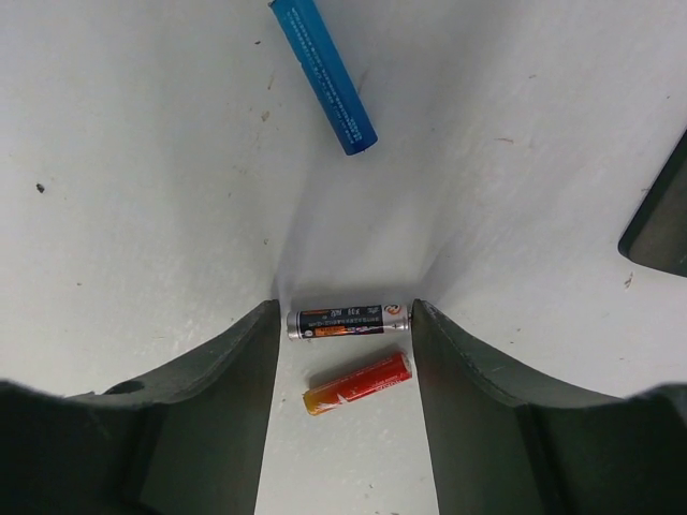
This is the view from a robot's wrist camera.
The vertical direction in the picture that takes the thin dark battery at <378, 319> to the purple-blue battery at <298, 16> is up.
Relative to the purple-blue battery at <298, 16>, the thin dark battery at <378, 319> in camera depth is farther.
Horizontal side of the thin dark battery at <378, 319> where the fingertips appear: left
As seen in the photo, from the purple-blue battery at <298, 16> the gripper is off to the right.
